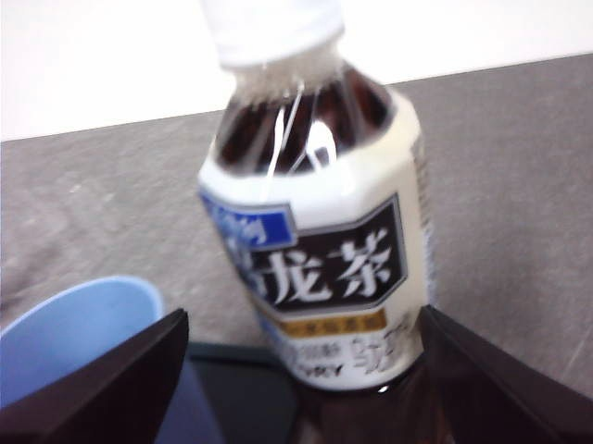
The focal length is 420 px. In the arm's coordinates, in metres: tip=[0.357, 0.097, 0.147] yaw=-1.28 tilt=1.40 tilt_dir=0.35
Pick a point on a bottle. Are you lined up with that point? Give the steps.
Bottle: at (311, 178)
Spot straight below the gripper: (307, 320)
Offset right in the picture ≈ 0.015 m
Offset up in the picture ≈ -0.008 m (measured in the arm's xy plane; from this camera angle, the point appears above the landing spot)
Picture right, in the arm's axes = (cos(yaw), sin(yaw)) = (cos(-1.28), sin(-1.28)) = (0.287, -0.958)
Picture up, in the arm's axes = (-sin(yaw), cos(yaw)) = (0.958, 0.287)
Move = offset right × picture right + offset up × picture up = 0.015 × (0.287, -0.958) + (-0.008) × (0.958, 0.287) = (-0.003, -0.017) m
Goal = tip + move = (0.357, 0.097) + (-0.003, -0.017) = (0.354, 0.080) m
Distance to move = √((-0.003)² + (-0.017)²) = 0.017 m
Lined up (within 0.02 m)? 0.017 < 0.02, so yes
